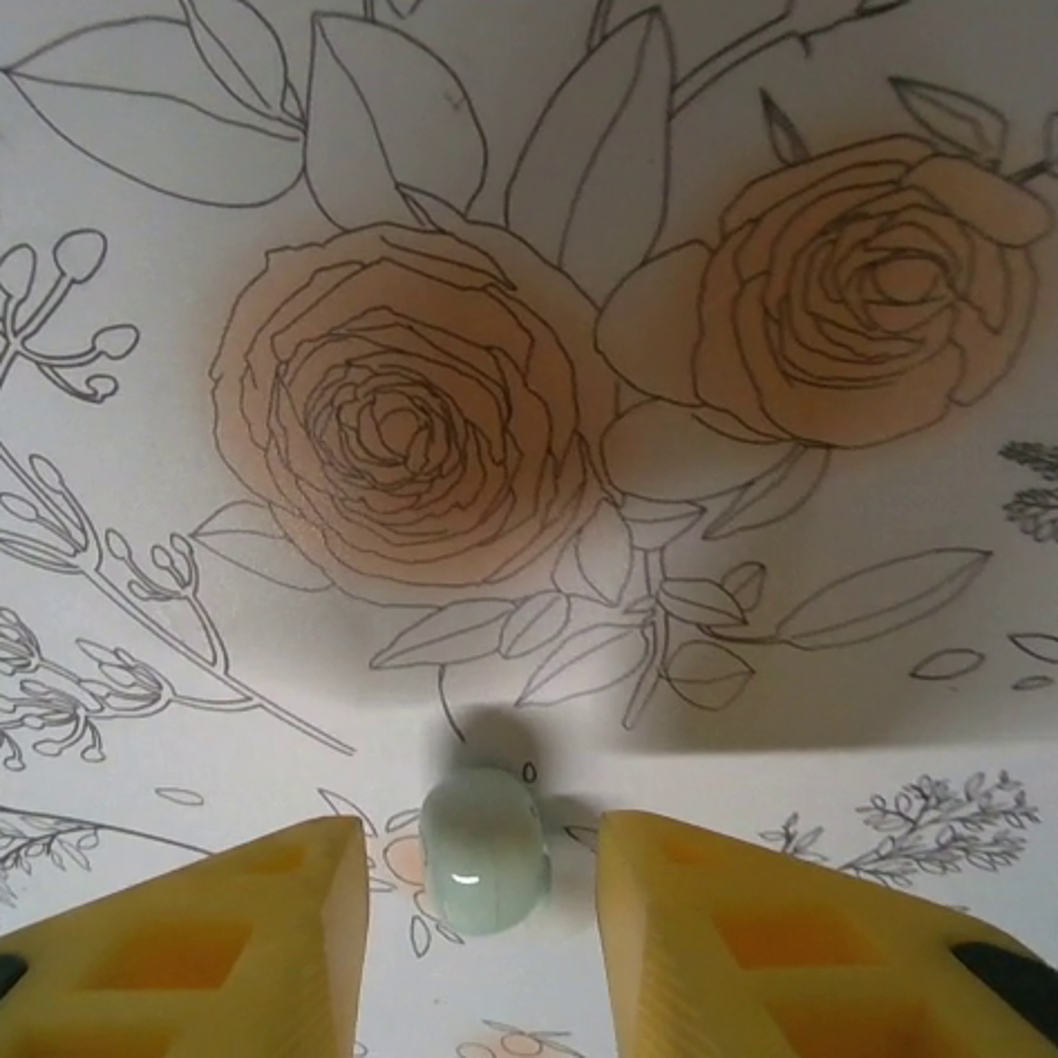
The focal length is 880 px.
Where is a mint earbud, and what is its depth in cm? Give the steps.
Position in the image: (484, 851)
Opposite edges: (472, 765), (498, 933)
Apparent span = √((498 − 472)² + (933 − 765)²) = 170 px
True span ≈ 2.0 cm
Distance from the camera = focal length × true span / apparent span = 880 × 2.0 / 170 = 10.4 cm
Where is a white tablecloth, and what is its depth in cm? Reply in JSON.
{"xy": [19, 656], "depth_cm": 11.1}
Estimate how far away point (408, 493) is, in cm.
8.8
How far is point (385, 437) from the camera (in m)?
0.085
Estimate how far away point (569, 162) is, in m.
0.069
